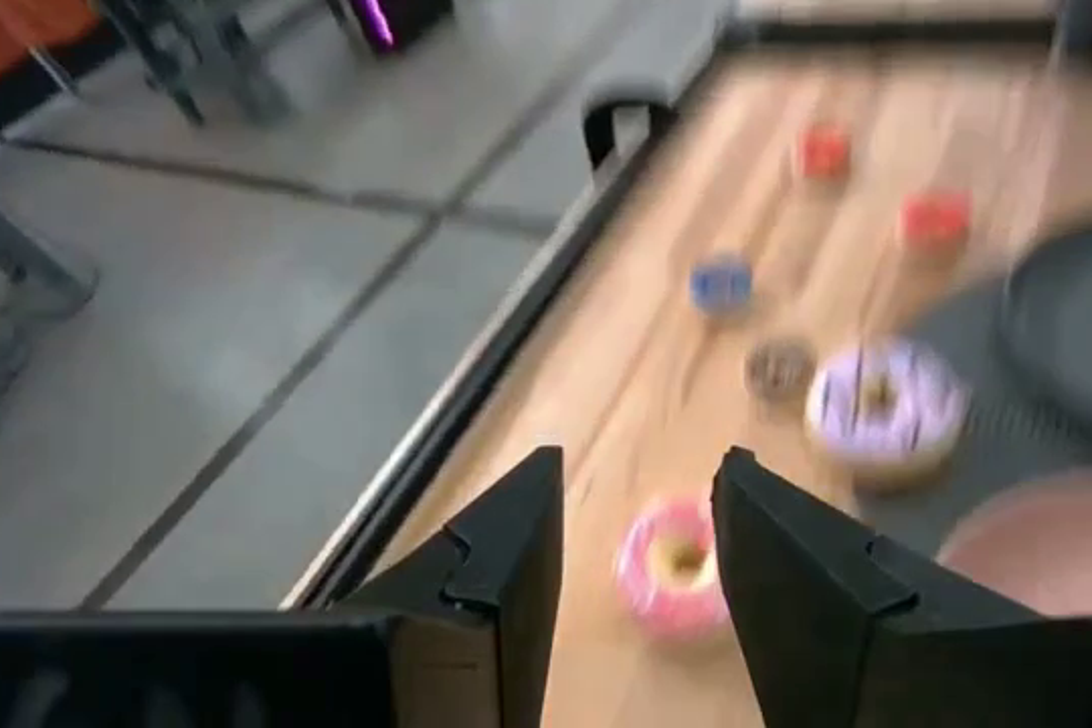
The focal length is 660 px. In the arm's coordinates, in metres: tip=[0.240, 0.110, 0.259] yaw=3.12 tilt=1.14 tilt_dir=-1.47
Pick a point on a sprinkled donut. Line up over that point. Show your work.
Sprinkled donut: pixel (668, 569)
Spot straight below the gripper: below the picture
Error right in the picture ≈ -0.030 m
Error up in the picture ≈ 0.106 m
Picture right, in the arm's axes = (cos(yaw), sin(yaw)) = (cos(3.12), sin(3.12)) = (-1.000, 0.022)
Picture up, in the arm's axes = (-sin(yaw), cos(yaw)) = (-0.022, -1.000)
Move = error right × picture right + error up × picture up = -0.030 × (-1.000, 0.022) + 0.106 × (-0.022, -1.000) = (0.028, -0.107) m
Target = tip + move = (0.240, 0.110) + (0.028, -0.107) = (0.268, 0.003) m
Length of the move = √(0.028² + (-0.107)²) = 0.111 m
Already lined up (within 0.02 m)? 0.111 ≥ 0.02, so no
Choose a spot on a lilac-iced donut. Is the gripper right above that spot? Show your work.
Lilac-iced donut: pixel (888, 393)
Spot straight below the gripper: below the picture
Error right in the picture ≈ 0.108 m
Error up in the picture ≈ 0.193 m
Picture right, in the arm's axes = (cos(yaw), sin(yaw)) = (cos(3.12), sin(3.12)) = (-1.000, 0.022)
Picture up, in the arm's axes = (-sin(yaw), cos(yaw)) = (-0.022, -1.000)
Move = error right × picture right + error up × picture up = 0.108 × (-1.000, 0.022) + 0.193 × (-0.022, -1.000) = (-0.112, -0.191) m
Target = tip + move = (0.240, 0.110) + (-0.112, -0.191) = (0.128, -0.081) m
Length of the move = √((-0.112)² + (-0.191)²) = 0.221 m
Lined up (within 0.02 m)? 0.221 ≥ 0.02, so no
